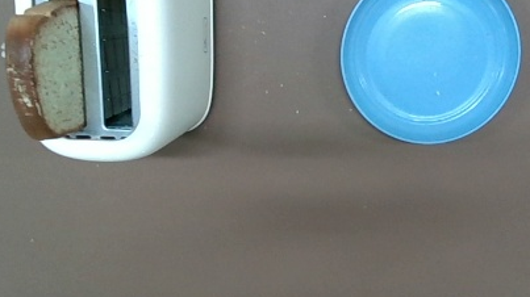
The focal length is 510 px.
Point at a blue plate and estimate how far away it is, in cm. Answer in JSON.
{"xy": [430, 41], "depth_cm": 57.8}
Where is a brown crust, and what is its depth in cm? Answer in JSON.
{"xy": [24, 25], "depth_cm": 36.9}
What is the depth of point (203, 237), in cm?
64.1
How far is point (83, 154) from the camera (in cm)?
45.2
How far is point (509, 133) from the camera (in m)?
0.603
